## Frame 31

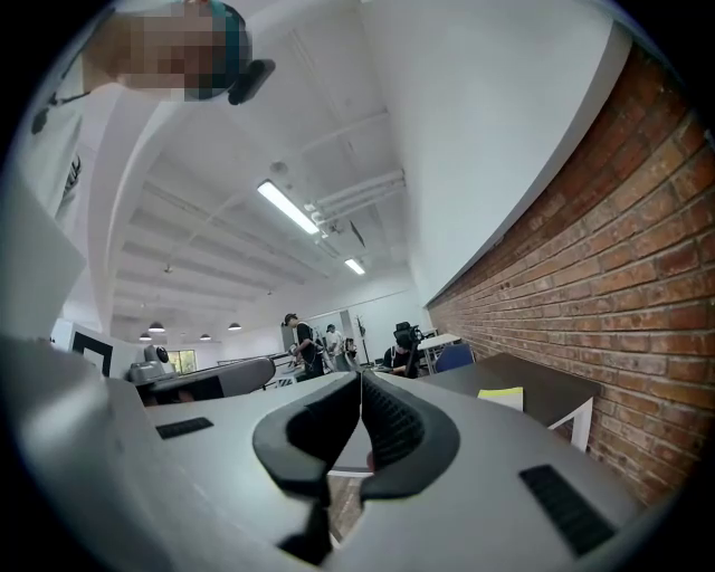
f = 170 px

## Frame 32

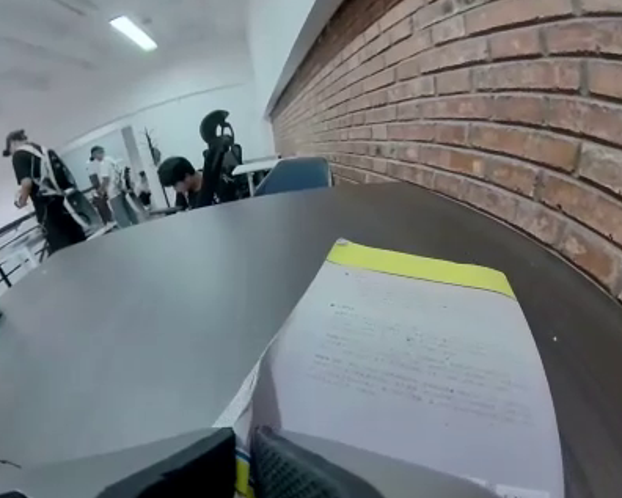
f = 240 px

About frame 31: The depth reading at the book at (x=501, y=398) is 0.47 m.
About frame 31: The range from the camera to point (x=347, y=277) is 5.57 m.
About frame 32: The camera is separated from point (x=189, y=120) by 3.76 m.
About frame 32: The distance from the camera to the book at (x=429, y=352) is 0.14 m.
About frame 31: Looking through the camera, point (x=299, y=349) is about 2.52 m away.
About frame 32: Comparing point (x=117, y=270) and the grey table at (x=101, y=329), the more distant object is point (x=117, y=270).
